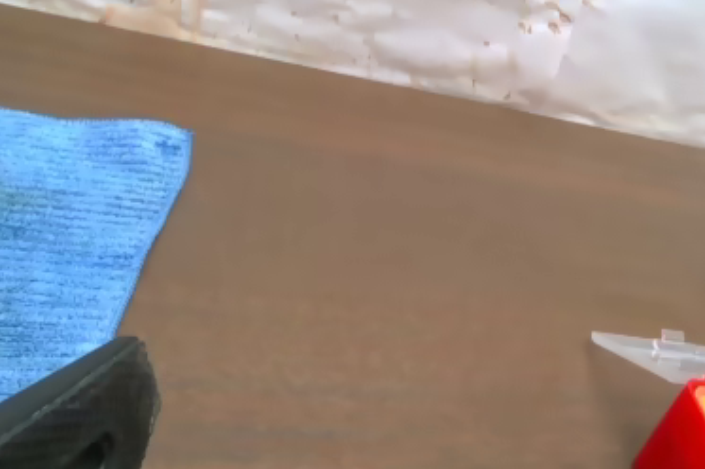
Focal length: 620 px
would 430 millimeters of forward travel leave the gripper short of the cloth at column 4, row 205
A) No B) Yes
A
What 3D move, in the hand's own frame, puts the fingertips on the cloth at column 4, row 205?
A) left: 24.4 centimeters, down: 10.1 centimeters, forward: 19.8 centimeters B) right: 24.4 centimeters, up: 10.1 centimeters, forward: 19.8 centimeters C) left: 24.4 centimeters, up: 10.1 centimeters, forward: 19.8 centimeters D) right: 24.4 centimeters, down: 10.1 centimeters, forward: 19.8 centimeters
A
